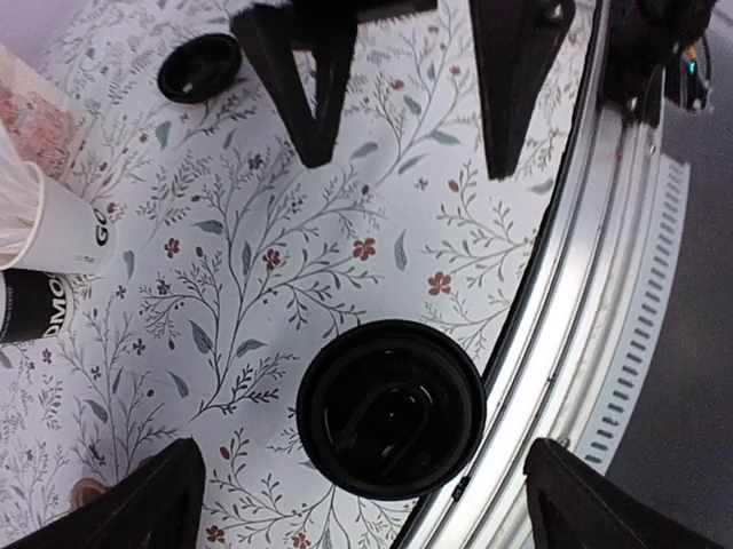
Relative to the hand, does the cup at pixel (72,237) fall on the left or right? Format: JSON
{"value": "left"}
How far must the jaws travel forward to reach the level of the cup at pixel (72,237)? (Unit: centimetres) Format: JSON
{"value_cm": 18.4}
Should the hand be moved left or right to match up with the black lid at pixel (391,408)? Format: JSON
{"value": "right"}
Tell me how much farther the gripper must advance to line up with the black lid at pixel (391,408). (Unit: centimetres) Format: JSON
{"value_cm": 5.7}
